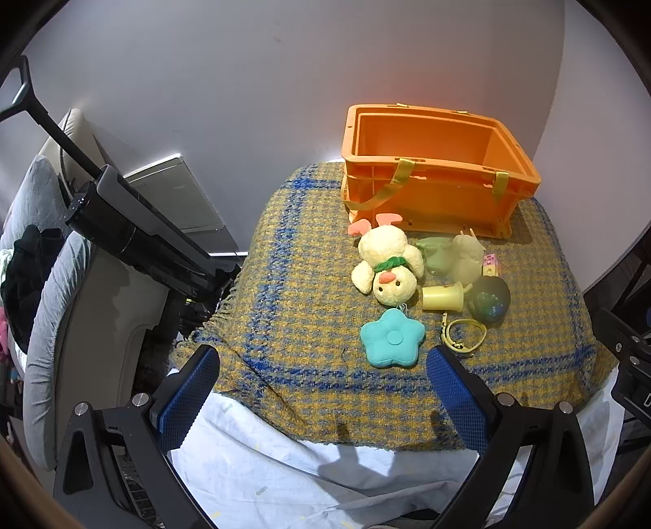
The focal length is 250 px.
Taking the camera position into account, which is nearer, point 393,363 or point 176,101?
point 393,363

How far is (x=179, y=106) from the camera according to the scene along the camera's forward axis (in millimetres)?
453

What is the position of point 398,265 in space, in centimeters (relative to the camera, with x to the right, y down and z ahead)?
(8.7, -0.8, 28.4)

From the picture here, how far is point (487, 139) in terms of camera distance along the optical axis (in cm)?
32.8

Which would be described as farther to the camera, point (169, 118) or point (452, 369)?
point (169, 118)

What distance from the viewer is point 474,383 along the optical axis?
3.01 inches

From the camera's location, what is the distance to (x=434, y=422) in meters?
0.23

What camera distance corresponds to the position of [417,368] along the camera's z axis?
0.890 feet

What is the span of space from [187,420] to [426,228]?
36.1 centimetres

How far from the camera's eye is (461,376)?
8.3 centimetres

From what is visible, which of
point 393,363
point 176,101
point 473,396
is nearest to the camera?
point 473,396

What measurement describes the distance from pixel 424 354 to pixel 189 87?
720mm

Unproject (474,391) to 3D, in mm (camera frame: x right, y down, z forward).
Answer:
(55, 44, 72)

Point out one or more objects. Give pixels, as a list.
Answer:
- plush duck (389, 267)
- teal star cushion (392, 339)
- plaid yellow-blue cloth (301, 326)
- open orange crate (435, 191)
- yellow cup (444, 298)
- white sheet (285, 468)

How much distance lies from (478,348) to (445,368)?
0.22 meters

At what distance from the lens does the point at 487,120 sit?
303 millimetres

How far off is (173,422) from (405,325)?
262 millimetres

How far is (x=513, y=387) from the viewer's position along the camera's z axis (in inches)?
8.79
